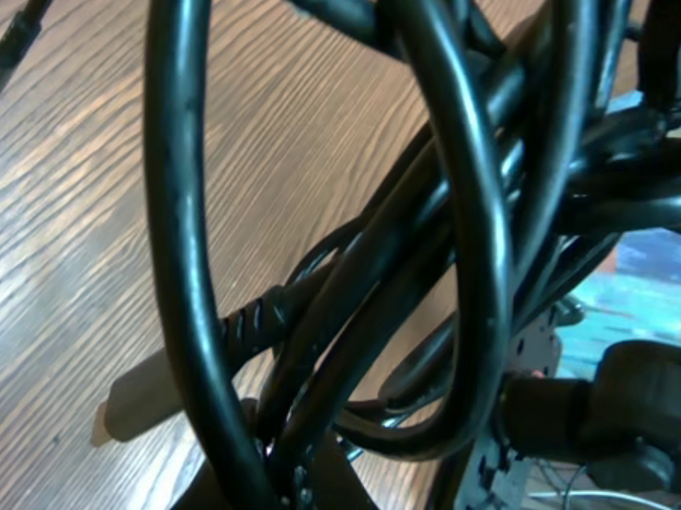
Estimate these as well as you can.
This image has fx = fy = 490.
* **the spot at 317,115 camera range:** 39 centimetres
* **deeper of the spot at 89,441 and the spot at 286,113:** the spot at 286,113
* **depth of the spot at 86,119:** 27 centimetres
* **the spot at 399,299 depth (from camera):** 7 centimetres
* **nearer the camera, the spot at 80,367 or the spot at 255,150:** the spot at 80,367
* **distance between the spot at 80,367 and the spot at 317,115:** 25 centimetres
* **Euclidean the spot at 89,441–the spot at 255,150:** 21 centimetres
